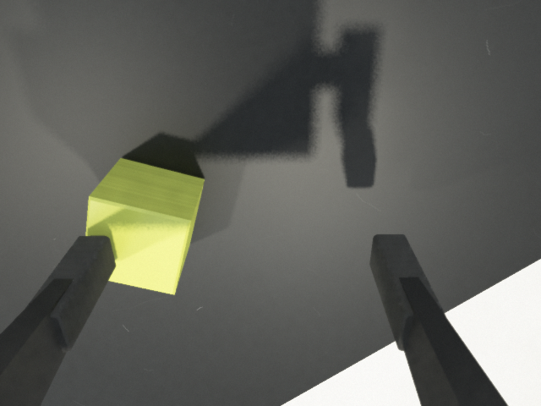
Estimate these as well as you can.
Out of pixel 241,196 and pixel 344,334, which one is the farther away? pixel 344,334
What depth would a depth sensor at the camera report for the cube seen at 145,222? 12.4 cm
Estimate how far from the lens pixel 2,330 is. 18.9 cm
What's the as-the-crow-flies distance from the cube seen at 145,222 to pixel 344,334? 11.1 cm
Which is nearer in depth, pixel 96,172 or pixel 274,301? pixel 96,172
Work out how far pixel 431,62 is from the camera's viewpoint. 13.1 cm
How far does pixel 4,92 lie from the point of view of this shot? 13.6 cm
In three-dimensional space, how far apart are pixel 431,62 and pixel 274,301? 11.2 cm
